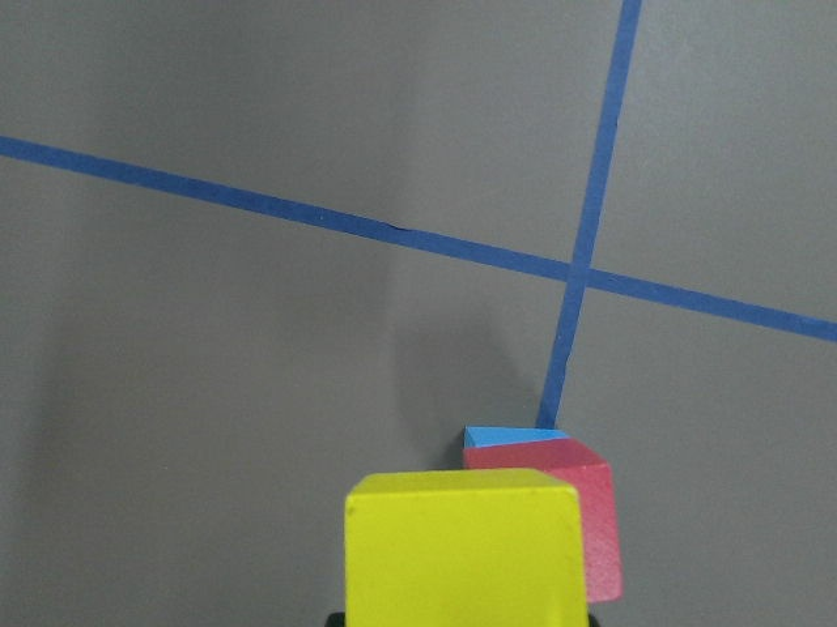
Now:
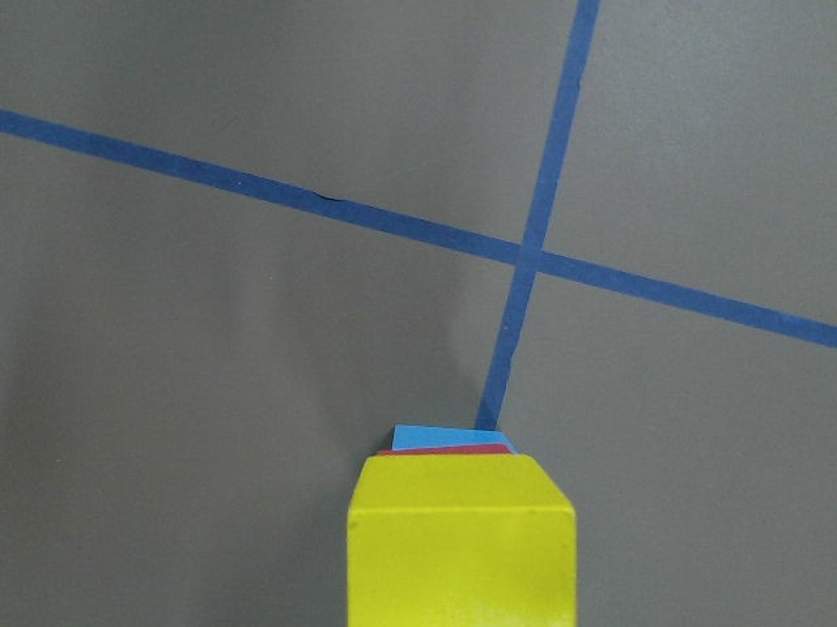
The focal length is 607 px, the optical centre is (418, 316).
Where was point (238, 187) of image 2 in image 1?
[321, 221]
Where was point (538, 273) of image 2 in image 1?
[586, 288]
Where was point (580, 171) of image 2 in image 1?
[620, 198]
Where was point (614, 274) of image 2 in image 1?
[653, 287]
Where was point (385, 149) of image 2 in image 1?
[448, 184]
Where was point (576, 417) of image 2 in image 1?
[625, 415]
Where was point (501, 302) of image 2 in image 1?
[555, 315]
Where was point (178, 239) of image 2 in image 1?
[269, 268]
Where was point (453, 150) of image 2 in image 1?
[508, 183]
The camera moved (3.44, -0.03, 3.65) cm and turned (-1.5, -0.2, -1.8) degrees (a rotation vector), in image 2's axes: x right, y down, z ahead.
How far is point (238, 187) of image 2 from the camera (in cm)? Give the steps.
Match in image 1: (321, 221)
Lens distortion: small
Without the rotation = (321, 221) rotated by (1.5, 0.2, 1.8) degrees = (326, 202)
Disparity in x = 326 − 238 = 88 px
Pixels from centre = 326 − 418 = -92 px
Depth = (focal length × move right − pixels from centre × move ahead) / disparity = (607 × 3.44 − (-92) × 3.65) / 88 = (2088.08 − (-335.8)) / 88 = 2423.88 / 88 = 27.5 cm
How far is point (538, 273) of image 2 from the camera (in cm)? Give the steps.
Match in image 1: (586, 288)
Lens distortion: small
Without the rotation = (586, 288) rotated by (1.5, 0.2, 1.8) degrees = (590, 277)
Disparity in x = 590 − 538 = 52 px
Pixels from centre = 590 − 418 = 172 px
Depth = (focal length × move right − pixels from centre × move ahead) / disparity = (607 × 3.44 − 172 × 3.65) / 52 = (2088.08 − 627.8) / 52 = 1460.28 / 52 = 28.1 cm
